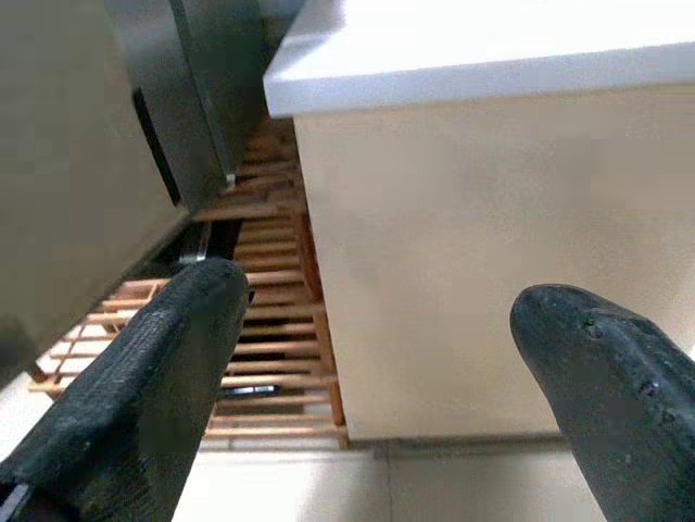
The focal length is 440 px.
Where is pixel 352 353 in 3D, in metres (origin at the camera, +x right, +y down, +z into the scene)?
(0.009, 0.146, 0.636)

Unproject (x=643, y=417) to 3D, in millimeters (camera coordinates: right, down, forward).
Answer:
(43, 24, 62)

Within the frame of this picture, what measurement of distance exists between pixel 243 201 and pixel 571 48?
36.9 cm

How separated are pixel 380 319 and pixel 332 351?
0.14 meters

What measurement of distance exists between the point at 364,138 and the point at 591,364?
0.36 metres

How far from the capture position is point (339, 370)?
2.205 feet

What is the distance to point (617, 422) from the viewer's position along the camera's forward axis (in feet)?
0.22

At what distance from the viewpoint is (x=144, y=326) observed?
0.227 ft

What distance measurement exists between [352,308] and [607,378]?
500 mm

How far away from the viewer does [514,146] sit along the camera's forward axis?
0.41m

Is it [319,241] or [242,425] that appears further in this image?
[242,425]

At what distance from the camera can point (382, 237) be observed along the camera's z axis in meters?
0.49

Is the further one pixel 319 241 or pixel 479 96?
pixel 319 241

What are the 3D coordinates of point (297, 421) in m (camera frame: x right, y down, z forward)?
(-0.104, 0.355, 0.922)

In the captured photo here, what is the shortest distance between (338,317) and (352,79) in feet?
1.03

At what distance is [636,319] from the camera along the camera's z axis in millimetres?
74

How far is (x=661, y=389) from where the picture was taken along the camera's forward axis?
0.199ft

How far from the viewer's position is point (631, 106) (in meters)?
0.38

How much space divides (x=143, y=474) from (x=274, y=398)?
90.4 centimetres

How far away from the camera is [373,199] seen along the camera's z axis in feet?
1.50

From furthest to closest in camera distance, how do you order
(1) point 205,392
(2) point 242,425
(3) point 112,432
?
(2) point 242,425, (1) point 205,392, (3) point 112,432

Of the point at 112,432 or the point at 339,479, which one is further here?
the point at 339,479

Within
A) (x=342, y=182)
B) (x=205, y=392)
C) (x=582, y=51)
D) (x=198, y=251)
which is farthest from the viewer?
(x=198, y=251)
